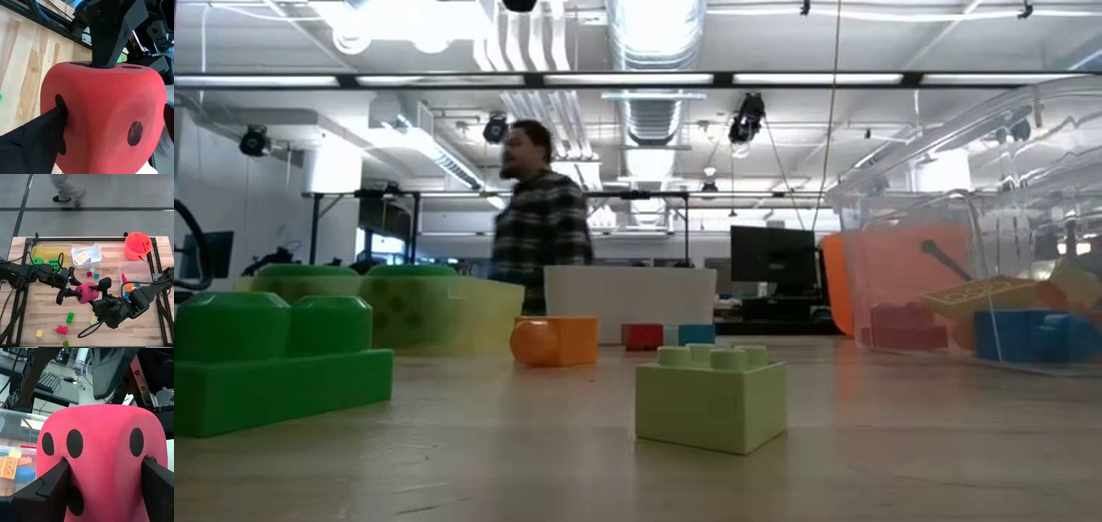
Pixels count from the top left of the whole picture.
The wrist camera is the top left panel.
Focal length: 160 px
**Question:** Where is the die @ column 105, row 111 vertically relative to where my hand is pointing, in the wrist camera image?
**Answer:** 1.3 centimeters up

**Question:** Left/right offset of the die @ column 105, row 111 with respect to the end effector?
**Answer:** 1.0 centimeters to the left

